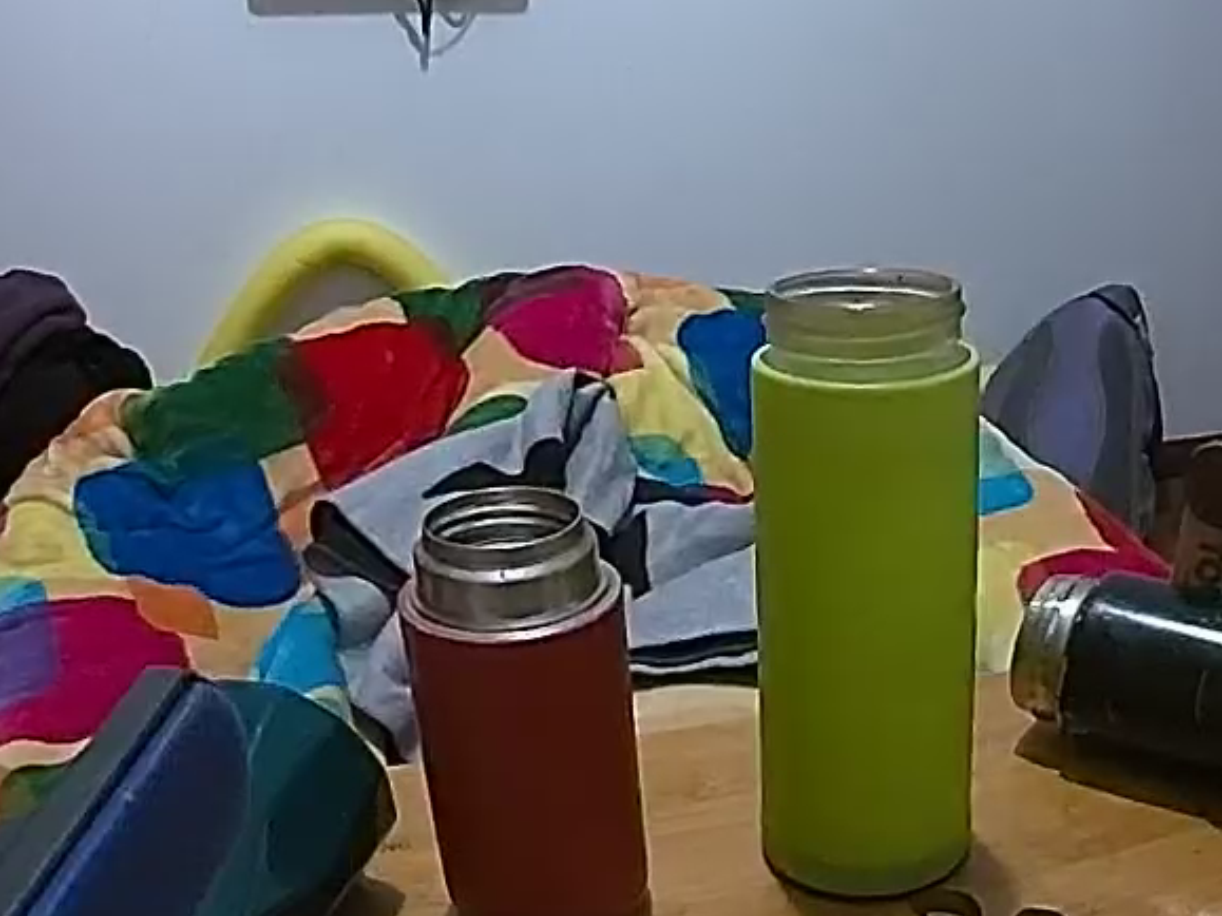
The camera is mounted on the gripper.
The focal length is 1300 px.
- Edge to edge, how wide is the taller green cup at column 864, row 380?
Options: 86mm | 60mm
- 60mm
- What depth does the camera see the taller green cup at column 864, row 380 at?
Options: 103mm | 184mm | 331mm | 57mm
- 331mm
